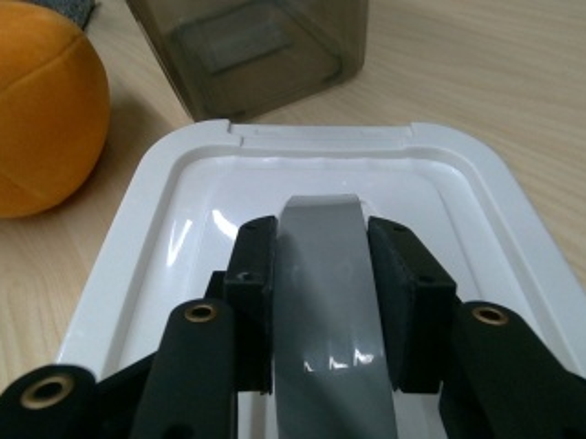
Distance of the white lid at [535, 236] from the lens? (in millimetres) 146 millimeters
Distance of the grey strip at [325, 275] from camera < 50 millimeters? nope
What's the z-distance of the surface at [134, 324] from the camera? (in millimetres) 119 millimeters
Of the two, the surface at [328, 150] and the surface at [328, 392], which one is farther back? the surface at [328, 150]
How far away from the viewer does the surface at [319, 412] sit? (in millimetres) 70 millimeters
